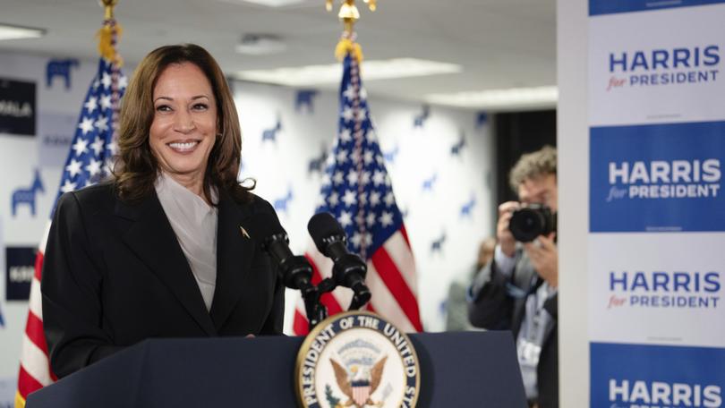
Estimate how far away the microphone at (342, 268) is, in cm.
146.0
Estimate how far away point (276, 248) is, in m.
1.472
